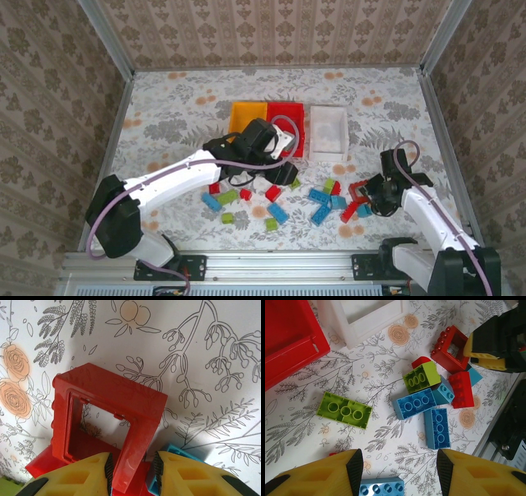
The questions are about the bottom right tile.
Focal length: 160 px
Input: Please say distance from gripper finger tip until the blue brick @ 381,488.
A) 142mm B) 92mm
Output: A
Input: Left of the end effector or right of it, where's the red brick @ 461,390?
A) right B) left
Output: A
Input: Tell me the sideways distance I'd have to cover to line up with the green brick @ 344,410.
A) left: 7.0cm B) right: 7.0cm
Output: A
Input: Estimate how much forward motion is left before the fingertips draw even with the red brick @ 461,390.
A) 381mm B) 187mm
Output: B
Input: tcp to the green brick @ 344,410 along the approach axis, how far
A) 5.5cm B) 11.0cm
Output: B
